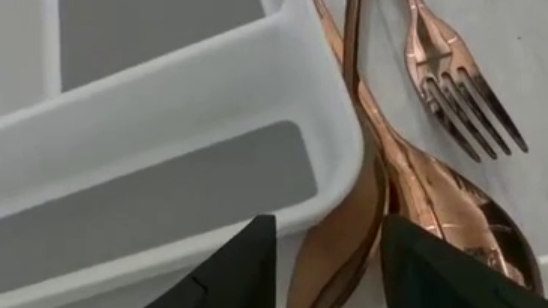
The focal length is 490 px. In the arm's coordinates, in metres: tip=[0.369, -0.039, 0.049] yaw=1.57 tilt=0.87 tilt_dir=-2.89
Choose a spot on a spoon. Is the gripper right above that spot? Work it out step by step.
Spoon: at (332, 269)
Going straight down, the gripper lands at: (347, 255)
Error right in the picture ≈ -0.005 m
Error up in the picture ≈ -0.003 m
Picture right, in the arm's axes = (cos(yaw), sin(yaw)) = (cos(1.57), sin(1.57)) = (0.001, 1.000)
Picture up, in the arm's axes = (-sin(yaw), cos(yaw)) = (-1.000, 0.001)
Move = error right × picture right + error up × picture up = -0.005 × (0.001, 1.000) + (-0.003) × (-1.000, 0.001) = (0.003, -0.005) m
Target = tip + move = (0.369, -0.039) + (0.003, -0.005) = (0.372, -0.044) m
Length of the move = √(0.003² + (-0.005)²) = 0.006 m
Lined up (within 0.02 m)? 0.006 < 0.02, so yes
